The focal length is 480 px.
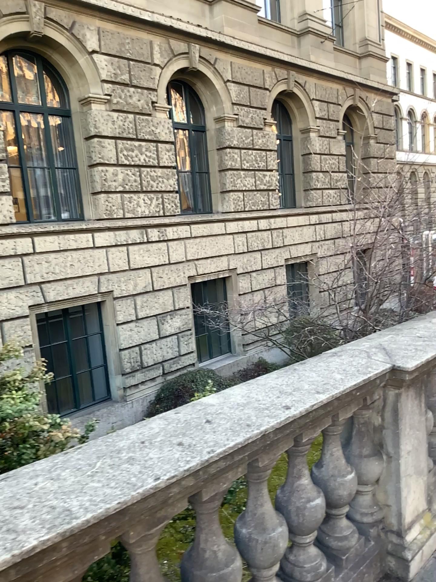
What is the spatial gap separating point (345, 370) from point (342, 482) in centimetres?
51

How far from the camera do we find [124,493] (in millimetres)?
1088

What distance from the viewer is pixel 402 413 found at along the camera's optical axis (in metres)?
2.19

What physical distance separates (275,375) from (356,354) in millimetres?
445

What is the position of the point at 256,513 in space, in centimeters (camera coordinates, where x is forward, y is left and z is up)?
(171, -14, -81)

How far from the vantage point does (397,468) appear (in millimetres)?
2250

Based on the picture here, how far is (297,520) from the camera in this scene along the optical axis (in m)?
1.90

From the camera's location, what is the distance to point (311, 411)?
166cm

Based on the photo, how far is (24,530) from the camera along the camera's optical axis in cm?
96

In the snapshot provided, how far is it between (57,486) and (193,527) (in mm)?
1118

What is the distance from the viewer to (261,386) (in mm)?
1803

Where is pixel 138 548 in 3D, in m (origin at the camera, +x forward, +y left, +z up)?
(1.30, 0.21, -0.71)

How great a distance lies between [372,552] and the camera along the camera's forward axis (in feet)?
7.25

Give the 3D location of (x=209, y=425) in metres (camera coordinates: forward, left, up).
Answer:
(1.43, 0.02, -0.42)

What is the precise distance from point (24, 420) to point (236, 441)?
3.36ft

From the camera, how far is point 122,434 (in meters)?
1.36
